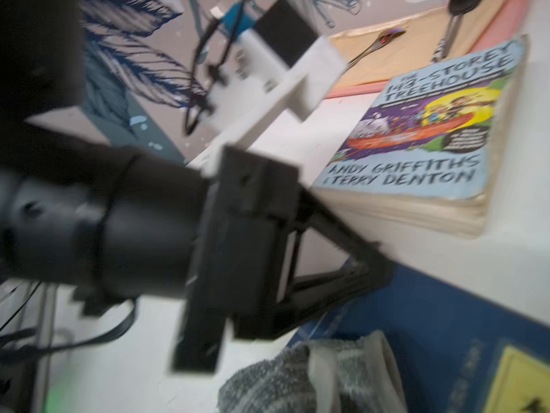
Q: What's the depth of the surface at (503, 312) in this frame?
Options: 8.6 centimeters | 12.7 centimeters
A: 8.6 centimeters
Q: If you measured from the camera, would the surface at (409, 24) or the surface at (448, 242) be closer?
Options: the surface at (448, 242) | the surface at (409, 24)
A: the surface at (448, 242)
Q: Where along the depth axis is the surface at (540, 276), counting from the camera?
Options: 8.9 centimeters | 17.2 centimeters
A: 8.9 centimeters
Q: How far is the surface at (70, 352) from me, looking through this camera?
Options: 22.6 centimeters | 42.6 centimeters | 12.0 centimeters
A: 22.6 centimeters
Q: whether the surface at (83, 353) is farther from the viewer than the surface at (434, 272)
Options: Yes | No
A: Yes
